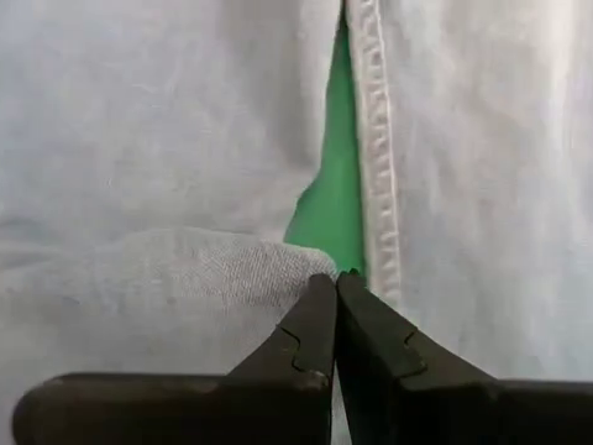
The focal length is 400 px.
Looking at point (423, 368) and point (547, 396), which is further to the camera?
point (423, 368)

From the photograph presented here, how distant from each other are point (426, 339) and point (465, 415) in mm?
33

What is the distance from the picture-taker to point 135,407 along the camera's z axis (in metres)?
0.035

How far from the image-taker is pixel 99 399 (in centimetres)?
3.5

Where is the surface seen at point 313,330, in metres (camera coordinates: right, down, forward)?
(0.003, 0.020, 0.072)

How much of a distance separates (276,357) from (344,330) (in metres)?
0.025

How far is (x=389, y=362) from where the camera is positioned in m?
0.062

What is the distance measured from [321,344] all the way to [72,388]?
4.2 cm

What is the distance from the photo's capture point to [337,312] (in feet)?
0.276

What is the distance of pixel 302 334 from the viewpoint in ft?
0.231

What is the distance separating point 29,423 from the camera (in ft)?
0.118

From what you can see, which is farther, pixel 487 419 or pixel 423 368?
pixel 423 368

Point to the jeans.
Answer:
[255,262]

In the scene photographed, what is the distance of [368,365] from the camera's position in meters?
0.068

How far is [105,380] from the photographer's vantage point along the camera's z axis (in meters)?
0.035

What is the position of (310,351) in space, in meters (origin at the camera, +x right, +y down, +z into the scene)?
(0.002, 0.021, 0.064)
